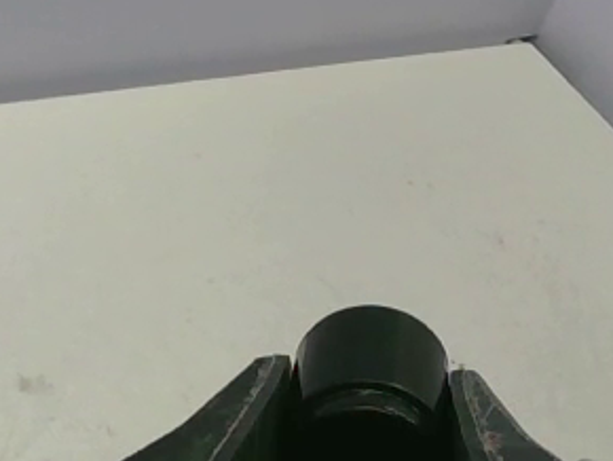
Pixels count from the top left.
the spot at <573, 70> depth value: 92.9 centimeters
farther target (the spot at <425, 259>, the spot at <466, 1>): the spot at <466, 1>
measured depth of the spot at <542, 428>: 56.2 centimeters
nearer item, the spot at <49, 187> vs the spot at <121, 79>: the spot at <49, 187>
